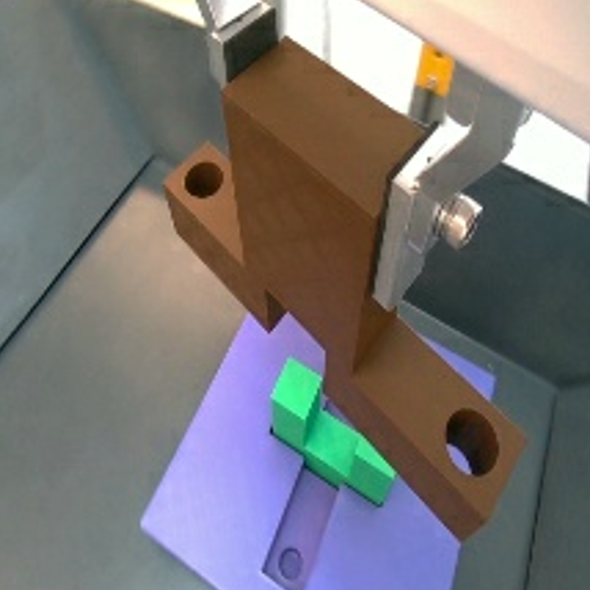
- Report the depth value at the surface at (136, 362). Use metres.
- 0.455 m
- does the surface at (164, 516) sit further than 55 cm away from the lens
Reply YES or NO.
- NO
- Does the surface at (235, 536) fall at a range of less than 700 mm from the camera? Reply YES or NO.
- YES
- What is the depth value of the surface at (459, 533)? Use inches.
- 6.7 in
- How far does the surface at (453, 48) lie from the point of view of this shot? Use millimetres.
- 72 mm
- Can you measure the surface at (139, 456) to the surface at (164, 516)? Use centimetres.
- 8.8 cm
